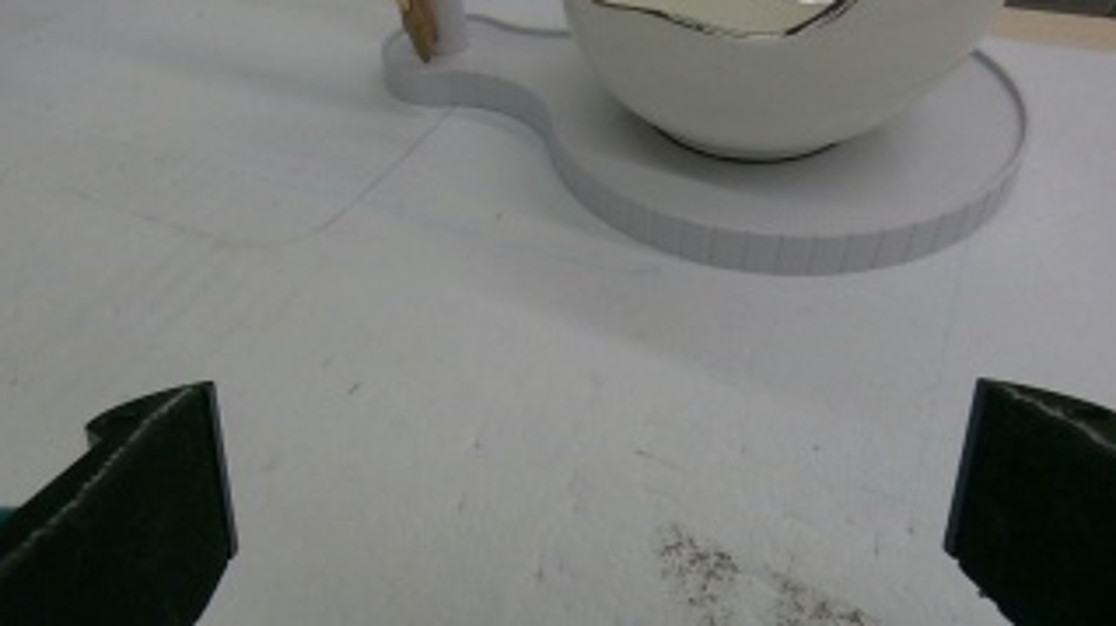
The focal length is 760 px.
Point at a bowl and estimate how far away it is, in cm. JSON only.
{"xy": [767, 57], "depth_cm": 20.2}
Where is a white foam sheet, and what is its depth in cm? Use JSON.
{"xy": [547, 407], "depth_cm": 21.2}
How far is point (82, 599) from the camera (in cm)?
6.4
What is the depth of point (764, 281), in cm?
23.7
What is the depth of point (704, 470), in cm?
19.3
